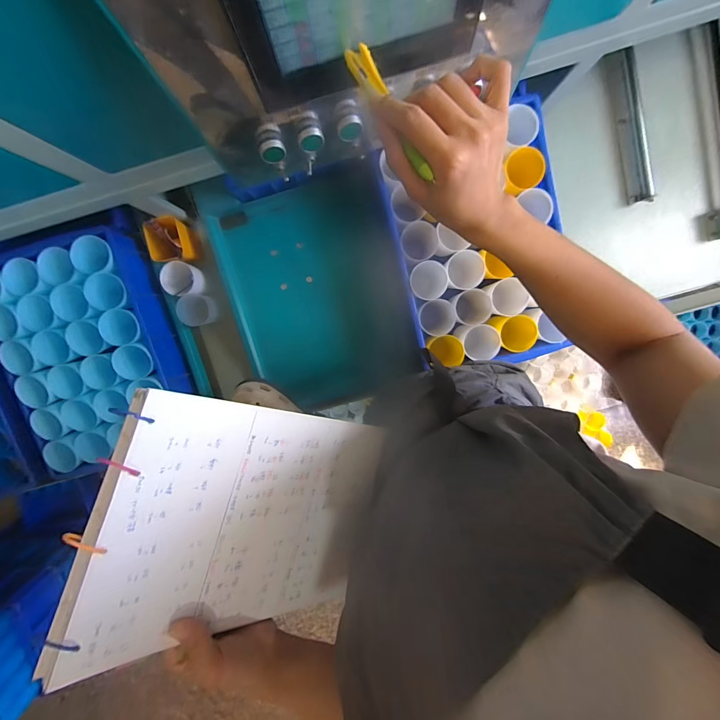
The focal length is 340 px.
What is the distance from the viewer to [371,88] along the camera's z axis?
0.278 metres

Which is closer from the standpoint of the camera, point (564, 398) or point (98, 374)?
point (98, 374)

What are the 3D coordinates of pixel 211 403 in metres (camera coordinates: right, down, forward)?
(-0.120, 0.035, 0.274)

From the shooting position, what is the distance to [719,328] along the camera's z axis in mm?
1151

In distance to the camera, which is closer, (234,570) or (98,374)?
(234,570)

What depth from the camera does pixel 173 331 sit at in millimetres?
669

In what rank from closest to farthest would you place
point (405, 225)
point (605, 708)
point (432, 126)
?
1. point (605, 708)
2. point (432, 126)
3. point (405, 225)

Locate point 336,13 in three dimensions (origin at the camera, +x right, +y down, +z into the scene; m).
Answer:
(-0.018, -0.269, 0.263)

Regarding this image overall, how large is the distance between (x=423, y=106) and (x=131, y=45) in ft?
0.738

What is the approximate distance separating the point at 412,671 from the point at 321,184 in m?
0.669

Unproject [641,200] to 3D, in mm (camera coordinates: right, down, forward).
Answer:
(566, -322, 680)

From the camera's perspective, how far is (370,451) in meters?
0.409

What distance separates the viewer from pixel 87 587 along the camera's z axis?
232 millimetres

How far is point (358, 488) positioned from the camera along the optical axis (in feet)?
1.337

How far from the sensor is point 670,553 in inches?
6.09

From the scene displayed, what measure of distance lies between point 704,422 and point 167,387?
2.255 feet

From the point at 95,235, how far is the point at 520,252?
2.116ft

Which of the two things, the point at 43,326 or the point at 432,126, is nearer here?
the point at 432,126

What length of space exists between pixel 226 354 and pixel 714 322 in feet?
5.124

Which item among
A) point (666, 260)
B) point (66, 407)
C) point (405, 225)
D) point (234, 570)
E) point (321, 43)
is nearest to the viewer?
point (321, 43)

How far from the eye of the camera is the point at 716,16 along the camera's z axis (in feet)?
2.017

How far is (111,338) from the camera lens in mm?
593

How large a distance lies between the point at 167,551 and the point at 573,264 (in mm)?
418
